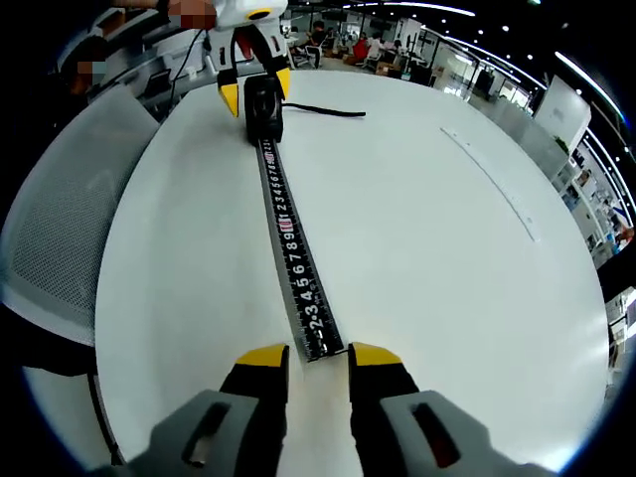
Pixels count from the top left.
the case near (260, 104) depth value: 20 cm.
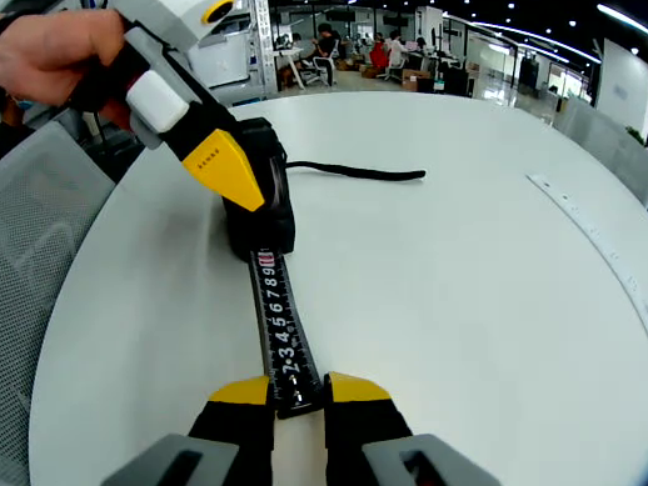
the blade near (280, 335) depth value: 13 cm.
